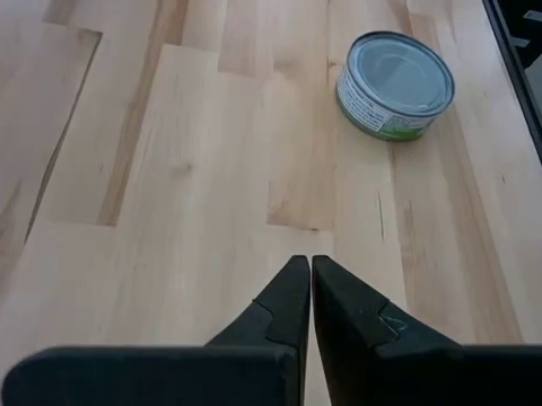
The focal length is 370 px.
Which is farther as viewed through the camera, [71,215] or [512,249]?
[512,249]

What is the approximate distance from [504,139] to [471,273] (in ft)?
0.45

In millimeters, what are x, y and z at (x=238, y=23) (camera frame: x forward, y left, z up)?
(311, 27, 153)

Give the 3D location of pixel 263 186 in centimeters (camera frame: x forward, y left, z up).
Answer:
(24.2, 0.5, 1.1)

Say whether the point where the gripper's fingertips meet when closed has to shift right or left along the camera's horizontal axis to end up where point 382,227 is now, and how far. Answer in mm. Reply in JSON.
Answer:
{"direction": "right", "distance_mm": 63}

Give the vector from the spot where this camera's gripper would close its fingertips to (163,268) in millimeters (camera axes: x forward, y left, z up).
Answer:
(97, 73, -17)

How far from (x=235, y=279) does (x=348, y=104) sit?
154 mm

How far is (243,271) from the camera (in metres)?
0.21

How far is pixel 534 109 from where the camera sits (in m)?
0.33

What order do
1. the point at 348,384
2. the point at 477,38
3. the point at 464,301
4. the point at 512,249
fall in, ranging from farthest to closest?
1. the point at 477,38
2. the point at 512,249
3. the point at 464,301
4. the point at 348,384

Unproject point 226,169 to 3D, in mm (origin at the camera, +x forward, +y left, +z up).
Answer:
(243, 29, 22)

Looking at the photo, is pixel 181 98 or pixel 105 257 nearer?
pixel 105 257

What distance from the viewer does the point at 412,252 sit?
24.0 cm

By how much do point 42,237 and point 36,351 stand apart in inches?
2.36

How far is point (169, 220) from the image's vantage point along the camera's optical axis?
0.721ft

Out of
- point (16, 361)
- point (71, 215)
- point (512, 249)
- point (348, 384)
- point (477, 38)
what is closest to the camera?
point (348, 384)

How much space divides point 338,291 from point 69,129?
8.75 inches

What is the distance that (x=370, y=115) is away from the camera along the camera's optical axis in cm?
26.3

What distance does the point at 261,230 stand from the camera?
0.23 meters

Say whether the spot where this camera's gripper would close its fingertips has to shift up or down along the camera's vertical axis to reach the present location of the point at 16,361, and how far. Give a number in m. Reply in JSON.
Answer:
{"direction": "down", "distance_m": 0.055}

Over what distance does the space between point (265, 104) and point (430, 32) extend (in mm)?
206

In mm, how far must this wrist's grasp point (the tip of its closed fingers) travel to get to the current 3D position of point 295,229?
123

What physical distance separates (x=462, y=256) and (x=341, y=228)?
87 millimetres

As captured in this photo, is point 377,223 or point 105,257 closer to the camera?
point 105,257

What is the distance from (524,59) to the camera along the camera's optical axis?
0.60 m

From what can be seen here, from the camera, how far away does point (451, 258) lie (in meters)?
0.24

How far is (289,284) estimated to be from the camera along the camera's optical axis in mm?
82
